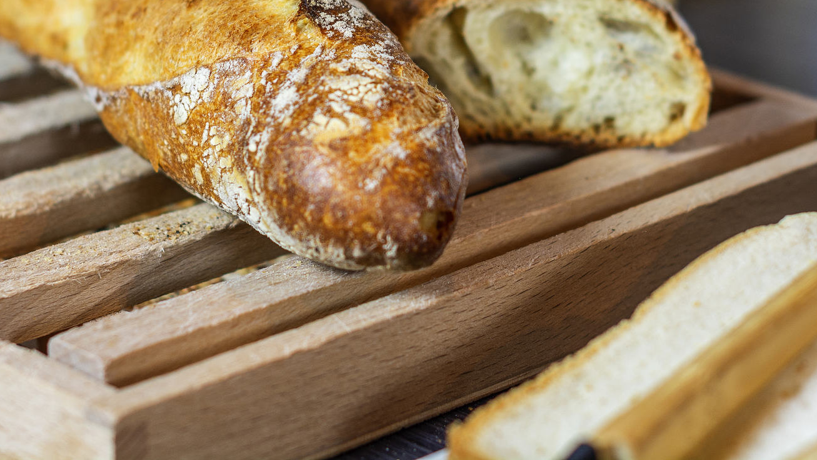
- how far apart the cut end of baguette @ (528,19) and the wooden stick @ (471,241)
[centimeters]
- about 7.5 centimeters
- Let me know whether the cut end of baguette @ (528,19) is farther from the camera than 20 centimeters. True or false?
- true
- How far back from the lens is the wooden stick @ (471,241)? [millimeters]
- about 480 millimeters
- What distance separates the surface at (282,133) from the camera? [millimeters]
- about 458 millimeters
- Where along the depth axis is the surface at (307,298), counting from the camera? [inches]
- about 18.0 inches
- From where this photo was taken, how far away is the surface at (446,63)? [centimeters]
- about 52.8 centimeters
